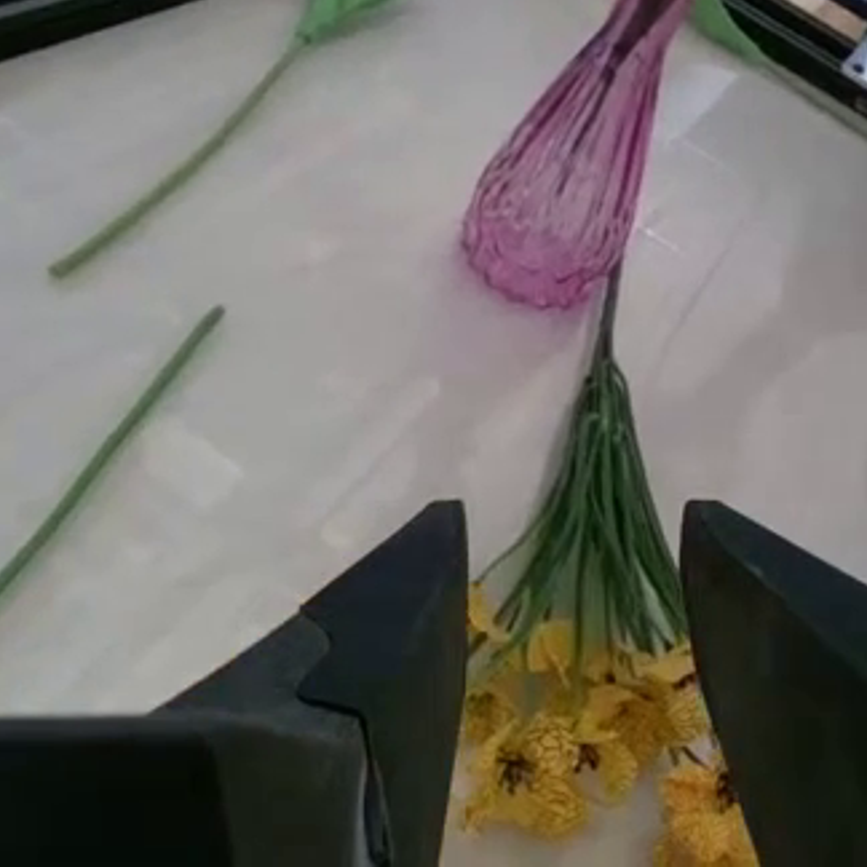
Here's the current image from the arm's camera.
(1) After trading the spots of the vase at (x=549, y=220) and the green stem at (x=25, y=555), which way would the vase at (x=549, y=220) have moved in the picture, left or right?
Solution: left
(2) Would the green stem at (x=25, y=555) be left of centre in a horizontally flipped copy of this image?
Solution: no
